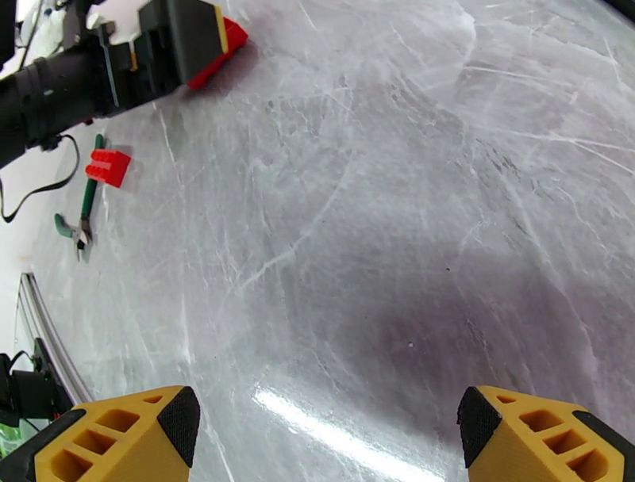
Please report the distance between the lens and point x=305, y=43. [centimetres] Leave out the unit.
20.4
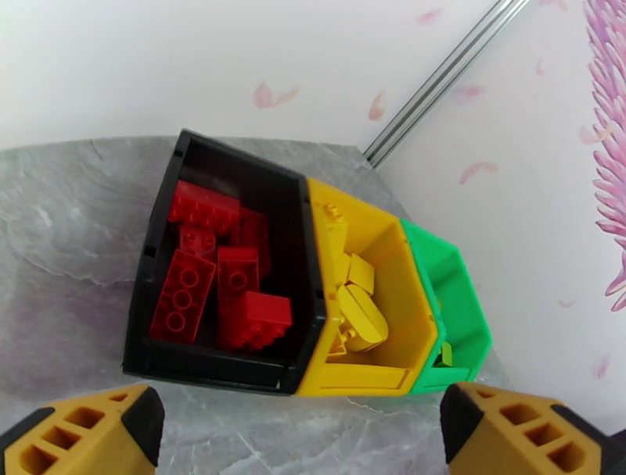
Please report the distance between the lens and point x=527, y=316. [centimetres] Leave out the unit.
48.6
